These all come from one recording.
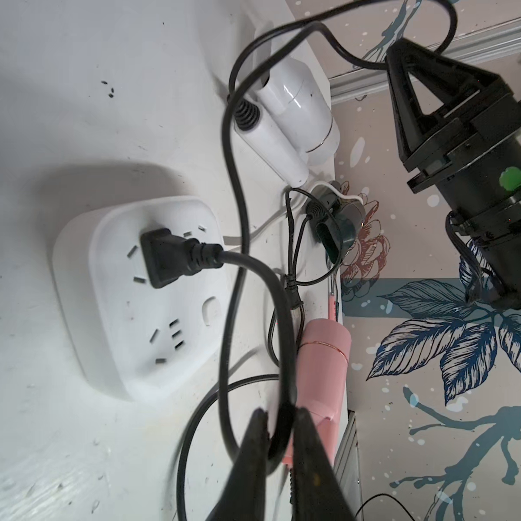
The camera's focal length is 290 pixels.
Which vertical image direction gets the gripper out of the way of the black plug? down
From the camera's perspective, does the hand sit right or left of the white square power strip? right
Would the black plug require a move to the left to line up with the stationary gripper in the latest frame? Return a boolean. false
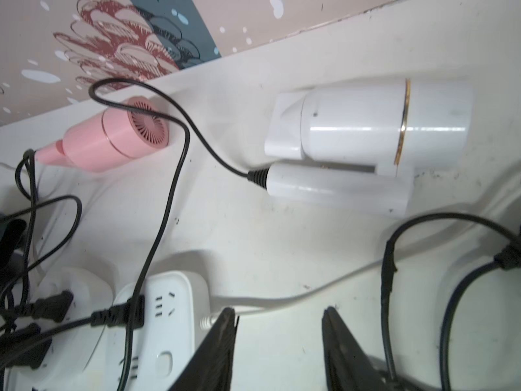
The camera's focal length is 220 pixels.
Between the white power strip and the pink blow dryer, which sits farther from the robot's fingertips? the pink blow dryer
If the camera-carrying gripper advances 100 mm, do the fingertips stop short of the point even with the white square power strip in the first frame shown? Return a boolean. false
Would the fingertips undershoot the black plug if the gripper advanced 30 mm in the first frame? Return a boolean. true
